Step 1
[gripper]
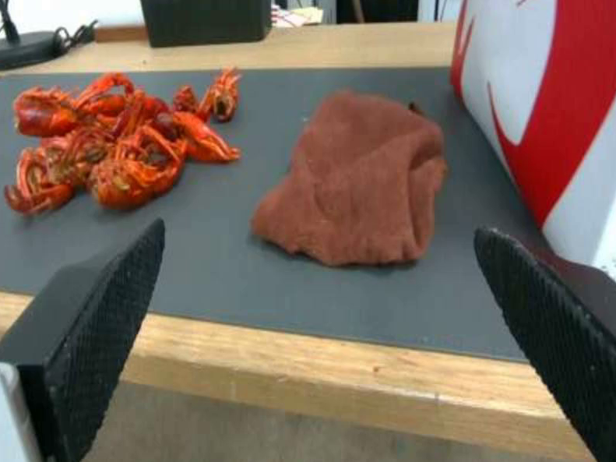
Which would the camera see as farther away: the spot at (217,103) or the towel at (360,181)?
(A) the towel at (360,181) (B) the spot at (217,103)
B
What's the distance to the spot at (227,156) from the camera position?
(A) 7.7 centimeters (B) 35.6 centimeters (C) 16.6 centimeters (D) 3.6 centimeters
B
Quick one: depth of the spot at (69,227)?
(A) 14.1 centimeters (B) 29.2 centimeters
B
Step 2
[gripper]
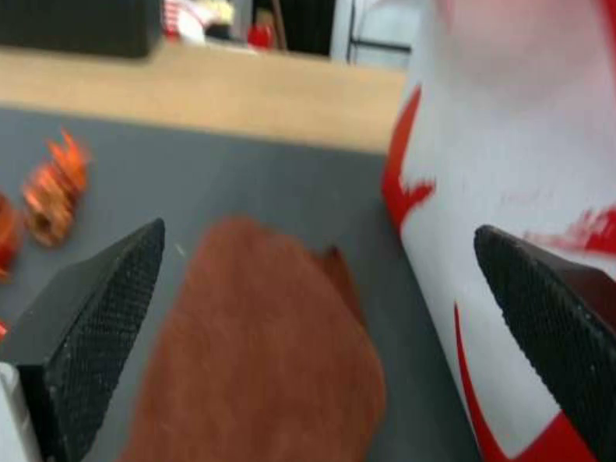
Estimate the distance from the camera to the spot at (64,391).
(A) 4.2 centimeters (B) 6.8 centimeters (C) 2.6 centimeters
B
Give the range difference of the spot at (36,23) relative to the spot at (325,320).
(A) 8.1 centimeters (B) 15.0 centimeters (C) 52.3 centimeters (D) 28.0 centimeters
D
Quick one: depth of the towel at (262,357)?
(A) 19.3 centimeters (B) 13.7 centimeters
A
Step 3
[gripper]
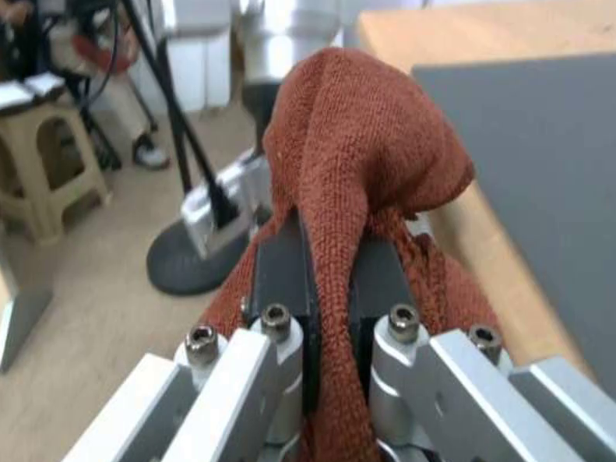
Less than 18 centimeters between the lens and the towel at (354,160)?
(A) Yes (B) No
A
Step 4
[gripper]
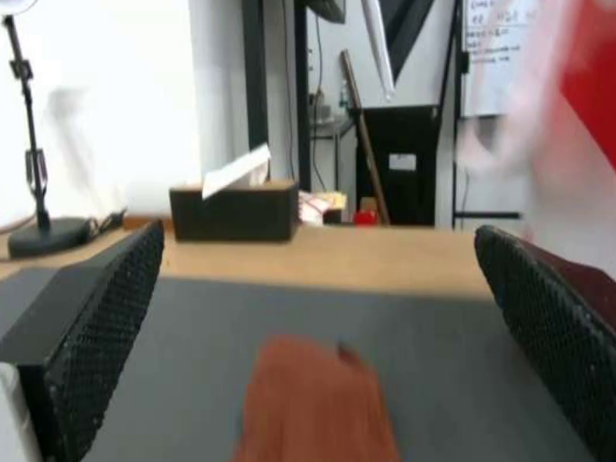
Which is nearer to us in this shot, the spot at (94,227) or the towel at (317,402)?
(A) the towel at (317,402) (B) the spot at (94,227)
A
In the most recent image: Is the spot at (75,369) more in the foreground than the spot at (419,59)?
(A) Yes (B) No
A
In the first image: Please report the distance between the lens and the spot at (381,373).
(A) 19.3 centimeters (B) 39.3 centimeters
A
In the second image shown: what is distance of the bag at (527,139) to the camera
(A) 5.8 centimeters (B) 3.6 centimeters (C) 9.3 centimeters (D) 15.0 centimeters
D
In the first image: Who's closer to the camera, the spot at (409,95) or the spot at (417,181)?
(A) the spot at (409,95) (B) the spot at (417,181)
B
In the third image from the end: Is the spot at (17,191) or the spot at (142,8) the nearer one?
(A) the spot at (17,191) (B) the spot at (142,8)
A
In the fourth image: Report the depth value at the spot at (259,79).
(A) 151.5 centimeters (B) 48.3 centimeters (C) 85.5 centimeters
C
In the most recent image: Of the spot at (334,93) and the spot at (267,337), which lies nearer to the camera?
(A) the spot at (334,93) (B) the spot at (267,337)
B
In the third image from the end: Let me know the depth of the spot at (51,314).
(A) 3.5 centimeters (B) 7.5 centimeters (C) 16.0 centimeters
B
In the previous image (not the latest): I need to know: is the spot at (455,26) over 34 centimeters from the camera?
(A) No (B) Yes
B
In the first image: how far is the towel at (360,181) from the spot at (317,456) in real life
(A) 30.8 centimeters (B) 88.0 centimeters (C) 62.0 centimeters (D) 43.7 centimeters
B
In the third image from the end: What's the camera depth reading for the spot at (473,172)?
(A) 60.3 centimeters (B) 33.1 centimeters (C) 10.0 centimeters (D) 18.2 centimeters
D
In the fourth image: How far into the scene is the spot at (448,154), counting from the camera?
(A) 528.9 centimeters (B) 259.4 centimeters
B
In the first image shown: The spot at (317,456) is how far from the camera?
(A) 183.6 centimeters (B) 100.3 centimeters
B
